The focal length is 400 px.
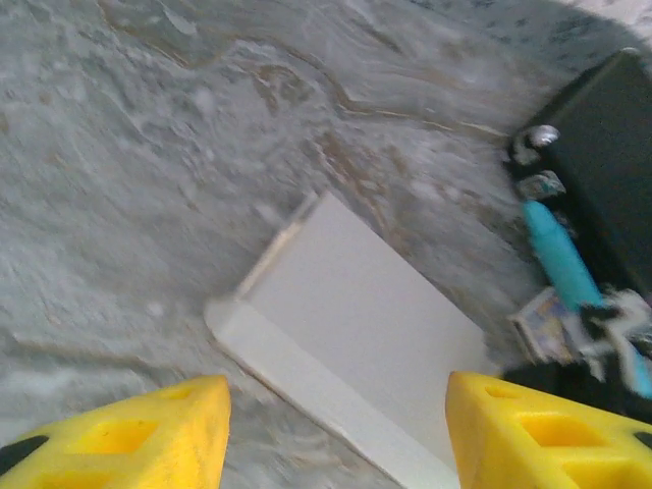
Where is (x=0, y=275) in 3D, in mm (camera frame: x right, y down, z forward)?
(-217, 20, 260)

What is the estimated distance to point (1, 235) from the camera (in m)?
0.26

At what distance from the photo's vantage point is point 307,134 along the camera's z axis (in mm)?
356

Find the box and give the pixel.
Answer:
(357, 316)

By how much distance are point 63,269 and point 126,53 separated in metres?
0.17

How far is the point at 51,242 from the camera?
27.3 cm

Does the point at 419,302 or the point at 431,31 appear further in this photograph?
the point at 431,31

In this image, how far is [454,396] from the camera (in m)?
0.09

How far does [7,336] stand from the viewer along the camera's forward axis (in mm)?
256

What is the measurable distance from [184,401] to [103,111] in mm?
295

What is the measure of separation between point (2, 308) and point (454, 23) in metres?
0.49

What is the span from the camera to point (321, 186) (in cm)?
35.3

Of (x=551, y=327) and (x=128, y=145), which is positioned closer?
(x=128, y=145)

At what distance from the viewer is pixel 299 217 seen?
337 millimetres

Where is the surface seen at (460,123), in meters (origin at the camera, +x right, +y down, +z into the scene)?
(0.138, -0.129, 0.424)

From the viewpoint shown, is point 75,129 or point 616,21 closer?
point 75,129

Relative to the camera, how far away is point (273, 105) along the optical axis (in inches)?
13.75

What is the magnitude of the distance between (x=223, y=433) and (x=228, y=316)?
0.16m
